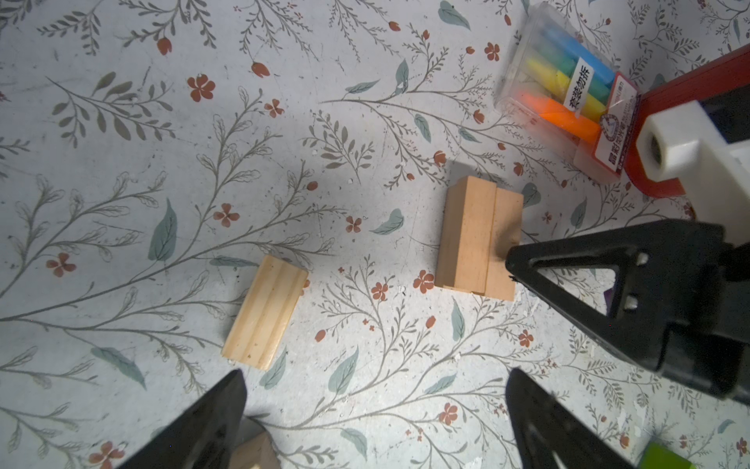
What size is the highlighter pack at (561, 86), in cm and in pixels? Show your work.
Physical size ≈ 13.3 cm
Endpoints: (517, 50), (627, 141)
Size in pixels = √((627 − 517)² + (141 − 50)²) = 143 px
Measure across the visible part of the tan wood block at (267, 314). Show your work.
Physical size ≈ 2.9 cm
Endpoints: (242, 304), (288, 323)
Size in pixels = √((288 − 242)² + (323 − 304)²) = 50 px
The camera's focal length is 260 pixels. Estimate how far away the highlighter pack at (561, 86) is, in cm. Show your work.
Depth = focal length × physical size ÷ size in pixels = 260 × 13.3 ÷ 143 = 24.2 cm
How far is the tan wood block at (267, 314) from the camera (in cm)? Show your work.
Depth = focal length × physical size ÷ size in pixels = 260 × 2.9 ÷ 50 = 15.1 cm
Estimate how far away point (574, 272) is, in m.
0.244
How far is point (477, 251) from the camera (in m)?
0.185
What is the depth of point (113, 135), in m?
0.158
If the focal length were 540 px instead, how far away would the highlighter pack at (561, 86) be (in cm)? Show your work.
Depth = focal length × physical size ÷ size in pixels = 540 × 13.3 ÷ 143 = 50.2 cm
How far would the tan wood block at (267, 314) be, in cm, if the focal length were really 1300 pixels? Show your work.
Depth = focal length × physical size ÷ size in pixels = 1300 × 2.9 ÷ 50 = 75.4 cm
